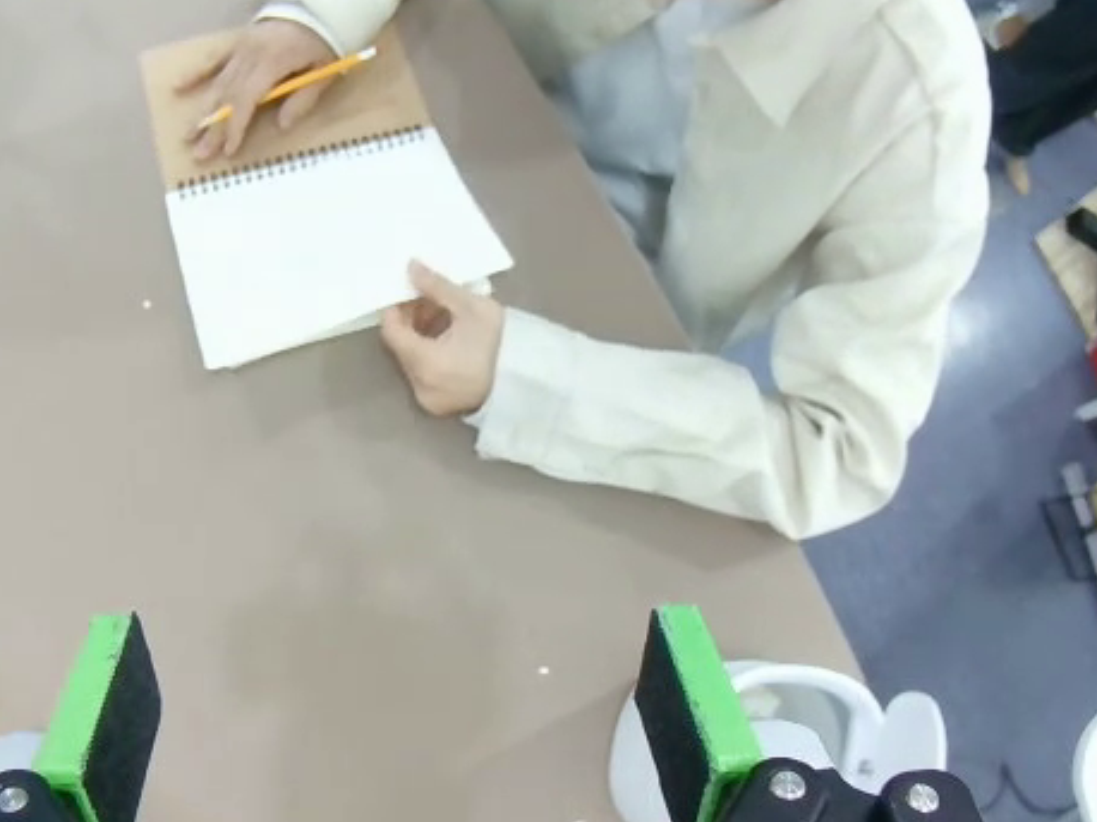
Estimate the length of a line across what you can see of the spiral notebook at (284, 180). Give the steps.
Physical span ≈ 21.0 cm
Edge pixels: (167, 216), (436, 135)
Apparent span = √((436 - 167)² + (216 - 135)²) = 281 px
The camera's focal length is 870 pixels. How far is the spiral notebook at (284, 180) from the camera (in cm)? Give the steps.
Distance = focal length · physical span / apparent span = 870 · 21.0 / 281 = 65.0 cm
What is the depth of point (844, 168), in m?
0.493
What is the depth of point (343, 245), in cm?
61.0
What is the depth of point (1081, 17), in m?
1.258
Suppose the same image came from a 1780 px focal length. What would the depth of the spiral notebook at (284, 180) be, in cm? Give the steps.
Distance = focal length · physical span / apparent span = 1780 · 21.0 / 281 = 133.0 cm
